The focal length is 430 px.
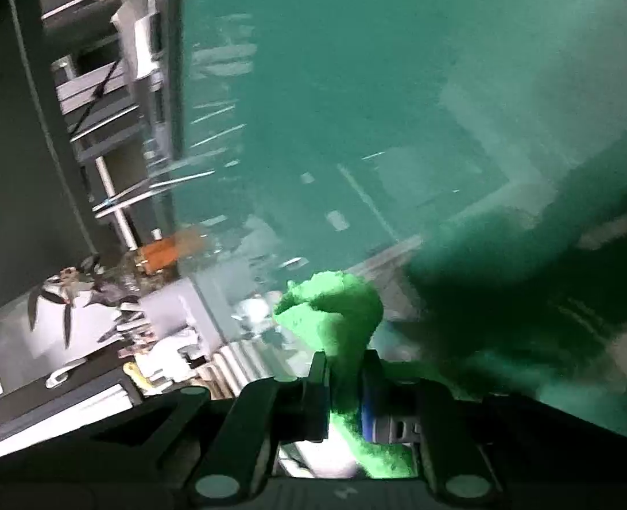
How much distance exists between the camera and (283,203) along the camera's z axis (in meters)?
0.243

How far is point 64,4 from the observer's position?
95.2 cm

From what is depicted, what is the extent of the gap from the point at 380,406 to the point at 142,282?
27.71 inches

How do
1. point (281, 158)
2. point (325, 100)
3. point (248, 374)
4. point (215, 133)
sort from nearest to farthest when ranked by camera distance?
point (325, 100) < point (281, 158) < point (215, 133) < point (248, 374)

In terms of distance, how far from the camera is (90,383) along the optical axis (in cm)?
107.2

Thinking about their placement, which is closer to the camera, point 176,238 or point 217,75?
point 217,75

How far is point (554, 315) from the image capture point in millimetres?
112

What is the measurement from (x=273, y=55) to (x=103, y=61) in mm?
1473

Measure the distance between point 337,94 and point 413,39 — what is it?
4.8 centimetres

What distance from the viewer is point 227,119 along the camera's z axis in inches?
10.50

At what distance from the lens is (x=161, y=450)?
63mm

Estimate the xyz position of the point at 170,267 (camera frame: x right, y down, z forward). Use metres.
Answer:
(-0.257, 0.022, 0.735)

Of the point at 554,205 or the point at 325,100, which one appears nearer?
the point at 554,205

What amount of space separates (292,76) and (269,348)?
28.4 centimetres

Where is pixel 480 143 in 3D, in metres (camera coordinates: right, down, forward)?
(0.048, -0.032, 0.113)

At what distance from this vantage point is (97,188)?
145.1 cm

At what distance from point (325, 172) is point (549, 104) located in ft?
0.379

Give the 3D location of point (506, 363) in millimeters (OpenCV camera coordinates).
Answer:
(68, 39, 137)

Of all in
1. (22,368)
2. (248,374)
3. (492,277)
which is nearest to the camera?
(492,277)

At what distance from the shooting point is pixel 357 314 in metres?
0.130

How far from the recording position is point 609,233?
87 millimetres

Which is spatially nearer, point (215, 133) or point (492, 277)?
point (492, 277)

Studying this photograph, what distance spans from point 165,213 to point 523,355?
0.586 m
